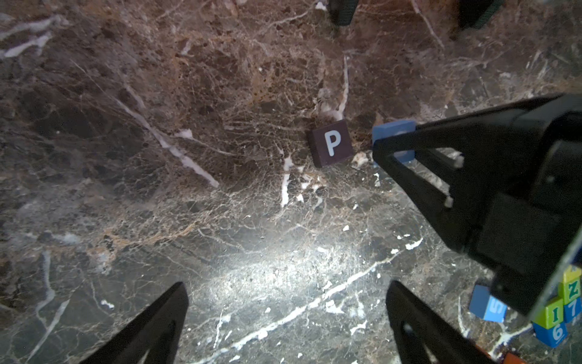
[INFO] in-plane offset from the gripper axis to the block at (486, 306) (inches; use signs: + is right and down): (8.5, 5.0)
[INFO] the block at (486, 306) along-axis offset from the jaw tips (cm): 7.5
